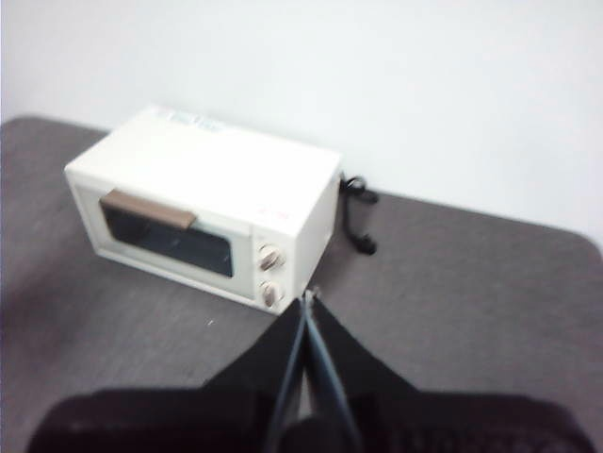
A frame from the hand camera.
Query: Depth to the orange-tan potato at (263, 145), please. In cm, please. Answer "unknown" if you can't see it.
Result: unknown
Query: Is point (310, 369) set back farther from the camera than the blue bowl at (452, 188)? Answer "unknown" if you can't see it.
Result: unknown
Query: Report the depth value at the table at (471, 282). In cm, please. Answer "unknown" if you can't see it.
Result: The depth is 78.1 cm.
